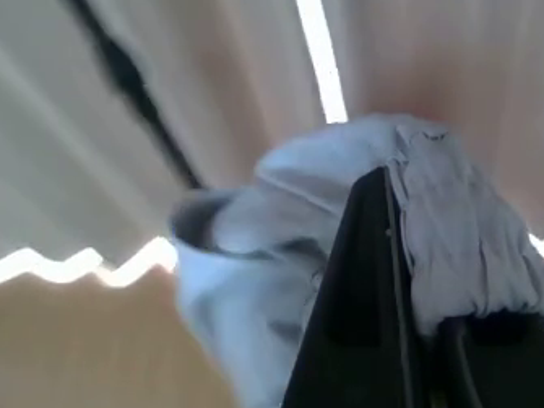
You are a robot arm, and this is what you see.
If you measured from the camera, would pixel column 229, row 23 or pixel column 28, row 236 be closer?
Pixel column 229, row 23

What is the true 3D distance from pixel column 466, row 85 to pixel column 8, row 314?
Approximately 125 cm

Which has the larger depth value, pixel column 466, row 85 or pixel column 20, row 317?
Pixel column 20, row 317

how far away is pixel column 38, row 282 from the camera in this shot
Approximately 145 cm

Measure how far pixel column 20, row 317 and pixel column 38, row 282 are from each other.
Approximately 9 cm

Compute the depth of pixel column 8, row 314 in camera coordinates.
Approximately 143 cm

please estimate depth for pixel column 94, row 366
Approximately 131 cm

